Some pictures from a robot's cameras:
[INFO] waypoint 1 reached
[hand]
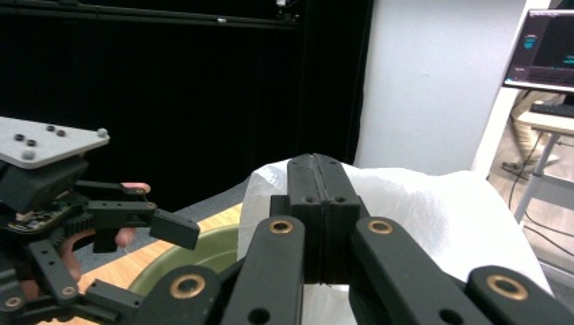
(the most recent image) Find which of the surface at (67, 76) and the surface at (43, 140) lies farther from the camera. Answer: Probably the surface at (67, 76).
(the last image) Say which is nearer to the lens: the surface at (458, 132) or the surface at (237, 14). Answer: The surface at (237, 14), I think.
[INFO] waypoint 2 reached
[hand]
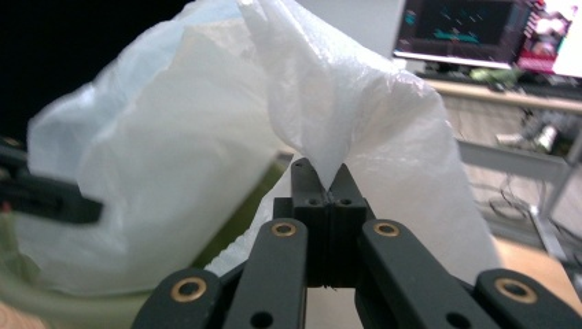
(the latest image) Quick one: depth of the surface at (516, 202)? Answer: Approximately 1.91 metres.
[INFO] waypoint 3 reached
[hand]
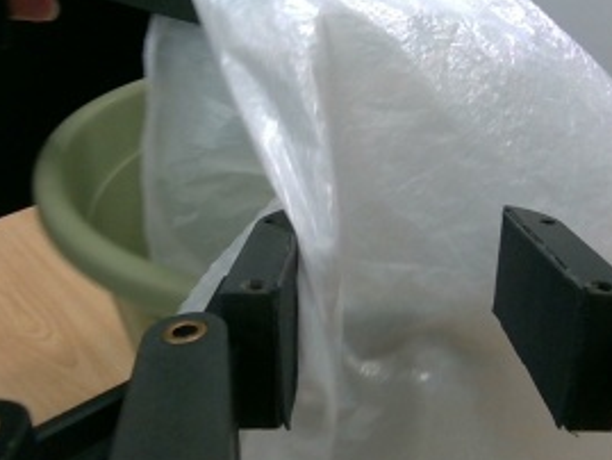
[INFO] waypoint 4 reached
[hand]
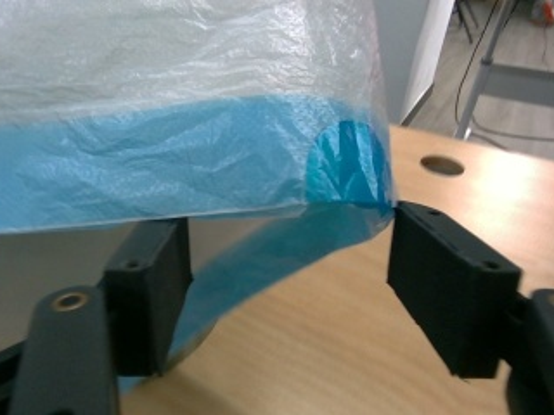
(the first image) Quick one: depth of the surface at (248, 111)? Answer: That's 1.67 metres.
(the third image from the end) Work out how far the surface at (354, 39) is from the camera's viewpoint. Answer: Estimated at 1.73 metres.
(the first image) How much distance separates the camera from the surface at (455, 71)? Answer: 1.57 metres, roughly.
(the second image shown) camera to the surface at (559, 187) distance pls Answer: I'd estimate 1.61 metres.
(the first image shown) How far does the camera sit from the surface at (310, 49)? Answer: I'd say 1.57 metres.
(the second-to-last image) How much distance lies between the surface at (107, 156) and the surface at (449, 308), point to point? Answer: 0.18 metres
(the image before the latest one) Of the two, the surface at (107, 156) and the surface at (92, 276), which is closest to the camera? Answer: The surface at (92, 276).
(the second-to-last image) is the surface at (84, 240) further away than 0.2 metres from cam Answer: no
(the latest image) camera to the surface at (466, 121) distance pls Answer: The depth is 1.79 metres.
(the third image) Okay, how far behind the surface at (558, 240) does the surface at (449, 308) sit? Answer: Depth difference is 0.03 metres.
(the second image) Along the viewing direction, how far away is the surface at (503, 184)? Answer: Roughly 2.14 metres.
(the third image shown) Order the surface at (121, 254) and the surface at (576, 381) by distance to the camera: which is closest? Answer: The surface at (576, 381), by the look of it.
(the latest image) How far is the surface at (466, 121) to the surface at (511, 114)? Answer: 0.61 metres or so.
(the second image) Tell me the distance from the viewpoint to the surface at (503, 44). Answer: Around 1.56 metres.
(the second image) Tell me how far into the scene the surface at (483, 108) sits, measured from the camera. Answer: Approximately 4.29 metres.
